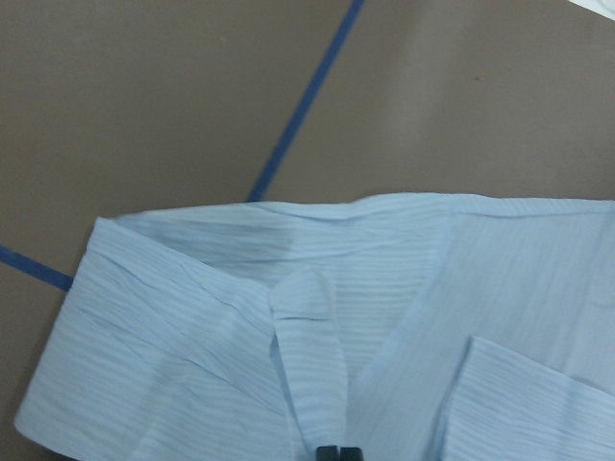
- distance from camera to the point at <21, 225>: 0.311 m
- measured depth of the point at <142, 350>: 0.294 m
- the point at <369, 49> observed depth: 0.370 m
